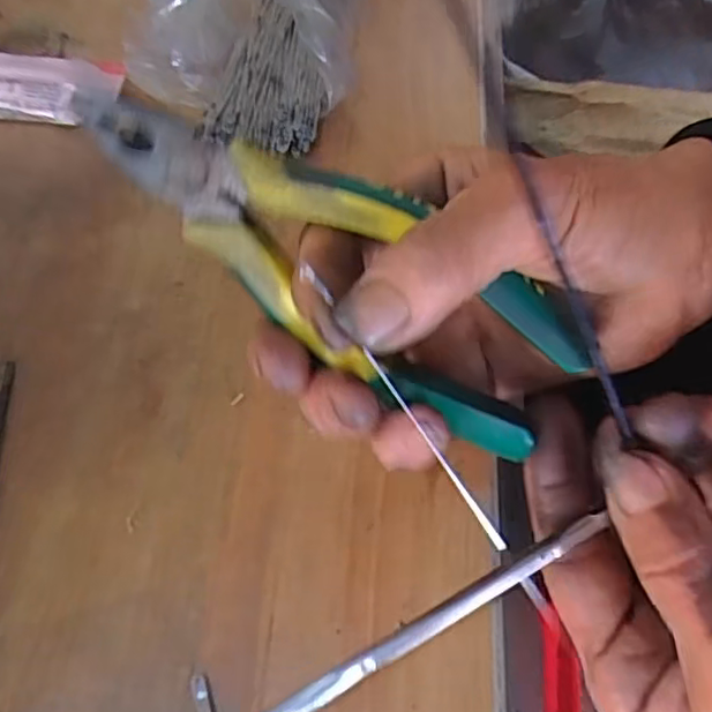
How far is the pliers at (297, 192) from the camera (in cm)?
19.4
